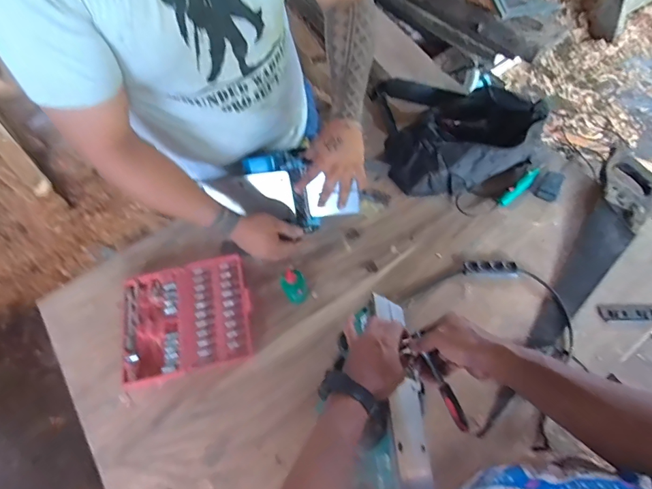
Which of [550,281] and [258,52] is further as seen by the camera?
[550,281]

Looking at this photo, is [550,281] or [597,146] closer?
[550,281]

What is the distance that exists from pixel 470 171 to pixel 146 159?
0.66 m

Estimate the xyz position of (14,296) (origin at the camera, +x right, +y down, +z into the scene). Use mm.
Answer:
(-1386, 232, 1797)

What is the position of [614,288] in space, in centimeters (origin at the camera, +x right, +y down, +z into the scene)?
(57.4, 8.7, 79.1)

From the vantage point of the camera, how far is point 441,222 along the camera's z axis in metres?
0.91

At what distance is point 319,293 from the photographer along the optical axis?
2.808ft

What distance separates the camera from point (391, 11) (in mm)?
2425

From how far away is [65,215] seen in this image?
6.016ft

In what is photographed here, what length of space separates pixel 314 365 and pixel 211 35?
2.004 feet

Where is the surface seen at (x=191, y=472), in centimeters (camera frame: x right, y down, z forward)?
(-23.7, 40.1, 70.0)

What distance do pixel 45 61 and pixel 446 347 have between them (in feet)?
2.19

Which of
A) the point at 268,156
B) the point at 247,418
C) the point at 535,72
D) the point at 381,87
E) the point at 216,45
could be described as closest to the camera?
the point at 216,45

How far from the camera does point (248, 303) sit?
818 mm

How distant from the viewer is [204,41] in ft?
2.06

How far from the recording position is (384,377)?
54.9 centimetres

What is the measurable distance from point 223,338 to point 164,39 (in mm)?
534

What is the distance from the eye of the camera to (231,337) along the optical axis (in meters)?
0.81

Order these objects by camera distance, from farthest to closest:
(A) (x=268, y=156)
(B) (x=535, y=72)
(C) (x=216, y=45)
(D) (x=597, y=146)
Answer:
(B) (x=535, y=72) → (D) (x=597, y=146) → (A) (x=268, y=156) → (C) (x=216, y=45)

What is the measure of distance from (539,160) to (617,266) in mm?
285

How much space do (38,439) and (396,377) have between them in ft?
5.28

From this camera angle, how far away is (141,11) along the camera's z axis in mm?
553

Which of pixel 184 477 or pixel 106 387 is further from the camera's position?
pixel 106 387
